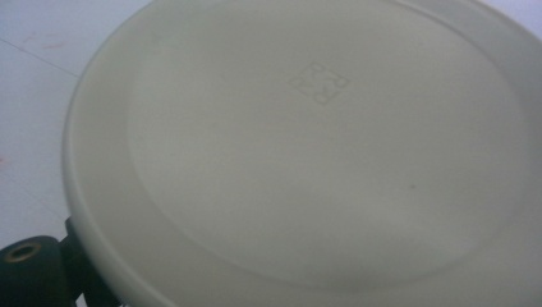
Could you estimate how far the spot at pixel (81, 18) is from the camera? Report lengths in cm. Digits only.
30.6
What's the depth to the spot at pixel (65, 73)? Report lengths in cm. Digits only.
25.1
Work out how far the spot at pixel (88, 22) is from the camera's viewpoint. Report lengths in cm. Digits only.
30.1
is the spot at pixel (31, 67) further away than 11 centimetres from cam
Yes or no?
Yes
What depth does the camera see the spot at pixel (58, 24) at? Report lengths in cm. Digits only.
30.0
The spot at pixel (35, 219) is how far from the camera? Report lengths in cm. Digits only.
17.0
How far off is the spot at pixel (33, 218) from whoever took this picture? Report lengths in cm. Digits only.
17.0
